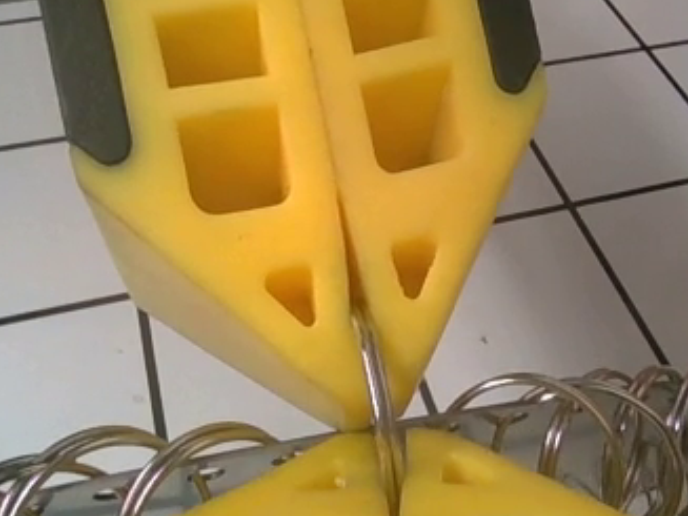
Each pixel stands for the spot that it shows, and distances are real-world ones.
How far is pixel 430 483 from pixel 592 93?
0.40 metres

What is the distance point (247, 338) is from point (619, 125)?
383 mm

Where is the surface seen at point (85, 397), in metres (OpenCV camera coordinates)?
(-0.097, 0.052, 0.323)

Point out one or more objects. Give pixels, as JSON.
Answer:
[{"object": "ring", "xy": [377, 378]}]

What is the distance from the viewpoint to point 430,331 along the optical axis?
87 millimetres

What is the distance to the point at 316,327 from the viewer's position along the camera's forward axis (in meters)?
0.09

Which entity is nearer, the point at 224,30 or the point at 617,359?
the point at 224,30

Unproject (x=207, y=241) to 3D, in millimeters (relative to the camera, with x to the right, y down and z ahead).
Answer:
(-13, -2, 83)

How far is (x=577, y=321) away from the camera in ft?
1.16

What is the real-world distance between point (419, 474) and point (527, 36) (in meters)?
0.05

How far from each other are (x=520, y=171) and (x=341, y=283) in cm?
33.4

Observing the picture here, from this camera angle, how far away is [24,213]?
374mm

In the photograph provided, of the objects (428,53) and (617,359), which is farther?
(617,359)

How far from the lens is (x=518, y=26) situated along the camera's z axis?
92 mm

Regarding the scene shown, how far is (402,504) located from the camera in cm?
7.6

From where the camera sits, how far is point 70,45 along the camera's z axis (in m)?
0.08

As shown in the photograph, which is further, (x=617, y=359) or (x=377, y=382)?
(x=617, y=359)

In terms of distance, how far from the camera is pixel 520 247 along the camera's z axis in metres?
0.38
